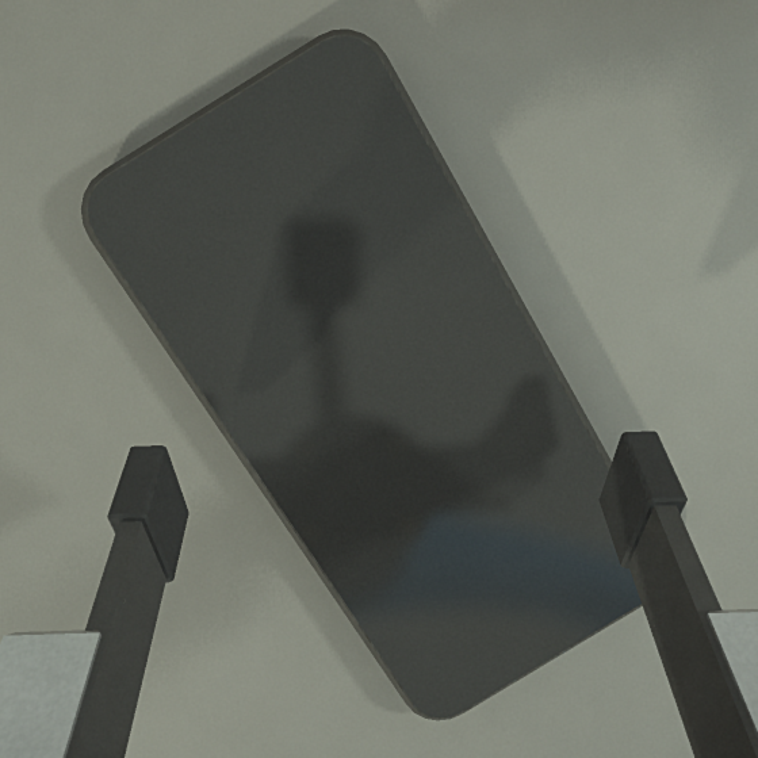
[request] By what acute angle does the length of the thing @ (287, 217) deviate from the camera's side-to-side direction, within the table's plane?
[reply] 59°.
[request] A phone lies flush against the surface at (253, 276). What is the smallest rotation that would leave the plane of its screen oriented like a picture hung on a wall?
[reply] 90°.
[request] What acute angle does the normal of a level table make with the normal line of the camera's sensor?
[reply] 11°.
